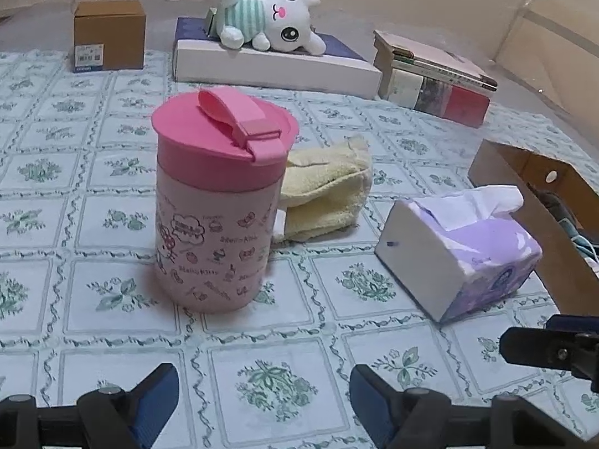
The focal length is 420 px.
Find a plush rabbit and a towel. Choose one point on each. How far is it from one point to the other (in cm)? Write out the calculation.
Plush rabbit: pixel (272, 20), depth ≈ 57.2 cm
Towel: pixel (327, 184), depth ≈ 34.1 cm
Difference across the image ≈ 33.0 cm
Depth difference = 57.2 - 34.1 = 23.1 cm
Total distance = √(difference across the image² + depth difference²) = √(33.0² + 23.1²) = 40.3 cm
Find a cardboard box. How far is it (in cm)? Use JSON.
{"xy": [109, 30], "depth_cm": 55.1}
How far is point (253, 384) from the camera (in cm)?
26.3
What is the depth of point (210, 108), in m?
0.236
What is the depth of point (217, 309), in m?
0.297
